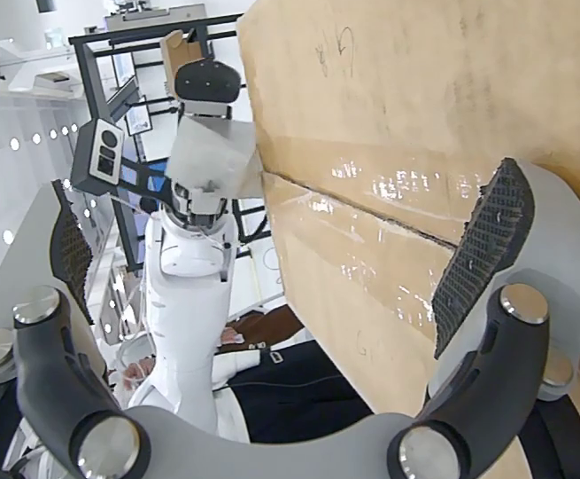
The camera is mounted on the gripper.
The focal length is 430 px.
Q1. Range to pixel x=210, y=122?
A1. Approximately 0.381 metres.

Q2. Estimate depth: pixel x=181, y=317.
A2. Somewhere near 0.557 metres.

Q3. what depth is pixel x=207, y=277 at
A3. About 0.539 metres from the camera.

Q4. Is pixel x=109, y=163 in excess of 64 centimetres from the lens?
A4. no

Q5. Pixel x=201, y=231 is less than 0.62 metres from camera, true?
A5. yes

